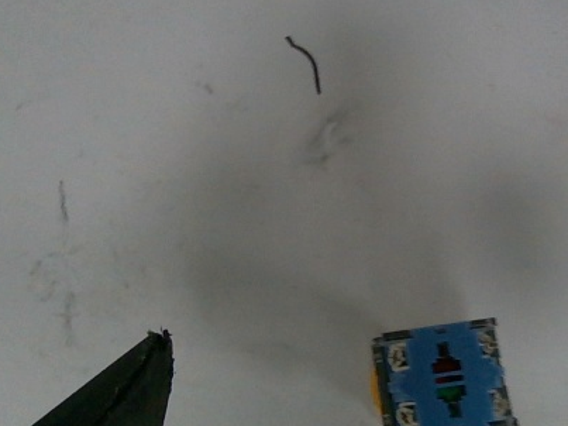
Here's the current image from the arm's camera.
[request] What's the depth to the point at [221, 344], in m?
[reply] I'd say 0.229 m.
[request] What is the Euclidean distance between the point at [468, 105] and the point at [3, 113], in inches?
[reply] Approximately 8.5 in.
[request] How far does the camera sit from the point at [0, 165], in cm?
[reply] Somewhere near 26.6 cm.
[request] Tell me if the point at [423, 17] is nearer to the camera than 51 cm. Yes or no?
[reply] yes
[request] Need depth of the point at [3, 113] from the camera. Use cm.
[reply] Somewhere near 27.5 cm.
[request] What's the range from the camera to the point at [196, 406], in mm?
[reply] The camera is 223 mm from the point at [196, 406].
